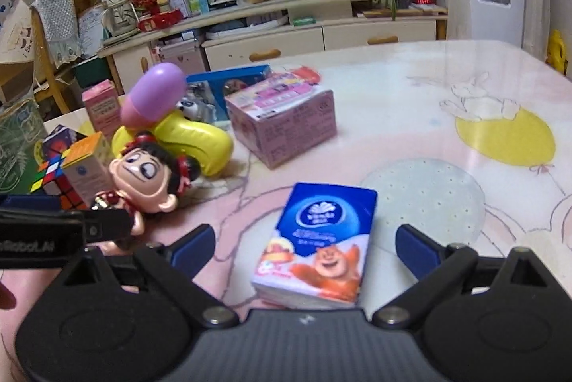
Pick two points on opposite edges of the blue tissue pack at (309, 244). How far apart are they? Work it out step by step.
Physical span ≈ 4.9 cm
Edges: (271, 237), (367, 255)
Span in pixels = √((367 − 271)² + (255 − 237)²) = 98 px
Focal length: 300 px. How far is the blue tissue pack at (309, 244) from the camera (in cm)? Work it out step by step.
Distance from the camera = focal length × physical span ÷ span in pixels = 300 × 4.9 ÷ 98 = 15.0 cm
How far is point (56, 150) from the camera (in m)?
0.221
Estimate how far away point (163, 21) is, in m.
1.126
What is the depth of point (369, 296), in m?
0.141
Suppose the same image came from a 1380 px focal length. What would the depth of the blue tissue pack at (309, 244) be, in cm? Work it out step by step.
Distance from the camera = focal length × physical span ÷ span in pixels = 1380 × 4.9 ÷ 98 = 69.0 cm
